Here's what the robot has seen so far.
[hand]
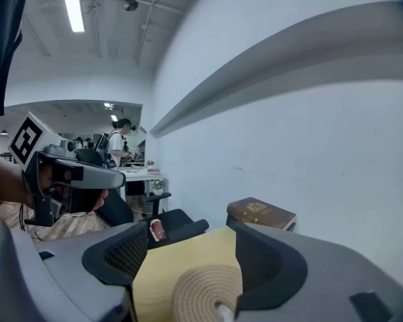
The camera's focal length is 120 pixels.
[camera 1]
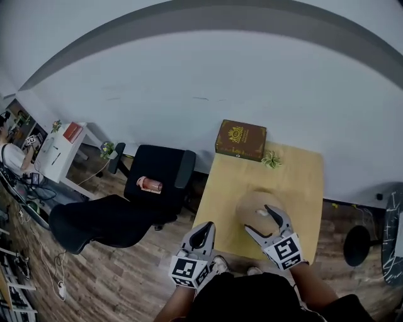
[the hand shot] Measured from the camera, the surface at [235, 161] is 63 cm away.
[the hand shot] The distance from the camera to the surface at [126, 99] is 202 cm.
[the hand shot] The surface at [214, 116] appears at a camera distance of 79 cm.
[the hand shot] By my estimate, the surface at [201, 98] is 83 cm from the camera.
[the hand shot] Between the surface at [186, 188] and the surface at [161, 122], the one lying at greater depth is the surface at [161, 122].
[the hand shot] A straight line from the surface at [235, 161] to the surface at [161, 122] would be 131 cm long.
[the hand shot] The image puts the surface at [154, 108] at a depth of 187 cm.
